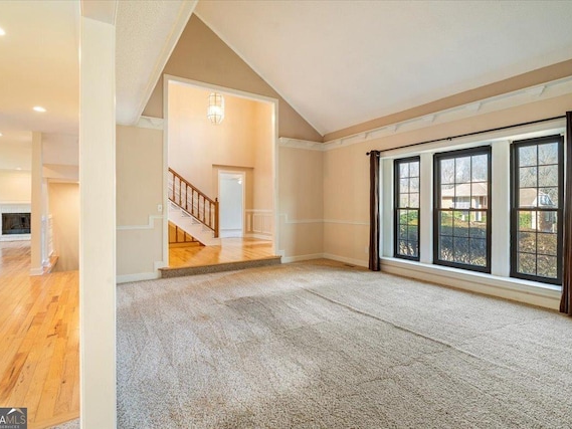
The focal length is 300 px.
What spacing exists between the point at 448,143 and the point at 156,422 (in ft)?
15.8

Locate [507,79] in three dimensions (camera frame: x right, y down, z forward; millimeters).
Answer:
(2865, -1746, 3857)

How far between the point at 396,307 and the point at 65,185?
8.81 m

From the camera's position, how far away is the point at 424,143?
4816mm

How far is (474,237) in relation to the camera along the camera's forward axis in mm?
4472

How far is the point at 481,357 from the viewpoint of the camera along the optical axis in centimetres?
239

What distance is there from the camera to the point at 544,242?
12.4 ft

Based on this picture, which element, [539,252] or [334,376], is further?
[539,252]

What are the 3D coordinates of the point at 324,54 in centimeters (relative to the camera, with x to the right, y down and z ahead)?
(63, -262, 487)

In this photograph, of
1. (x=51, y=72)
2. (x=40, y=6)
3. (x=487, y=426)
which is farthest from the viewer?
(x=51, y=72)

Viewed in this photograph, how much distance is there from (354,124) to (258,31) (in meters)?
2.46

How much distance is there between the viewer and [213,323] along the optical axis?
311 cm

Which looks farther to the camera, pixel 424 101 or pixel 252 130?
pixel 252 130

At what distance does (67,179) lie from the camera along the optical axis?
21.1 ft

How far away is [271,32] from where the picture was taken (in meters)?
4.94

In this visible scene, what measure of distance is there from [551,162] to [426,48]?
7.02 feet

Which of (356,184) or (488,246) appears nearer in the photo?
(488,246)

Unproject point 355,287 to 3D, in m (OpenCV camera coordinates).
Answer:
(1.03, 1.09, 4.43)

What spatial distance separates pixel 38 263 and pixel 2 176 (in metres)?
7.42

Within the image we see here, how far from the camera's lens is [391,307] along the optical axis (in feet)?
11.7

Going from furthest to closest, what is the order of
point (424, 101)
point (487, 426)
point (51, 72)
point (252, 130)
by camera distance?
point (252, 130) > point (424, 101) > point (51, 72) > point (487, 426)

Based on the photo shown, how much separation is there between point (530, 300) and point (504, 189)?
1463 mm

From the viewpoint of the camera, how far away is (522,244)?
13.1 feet
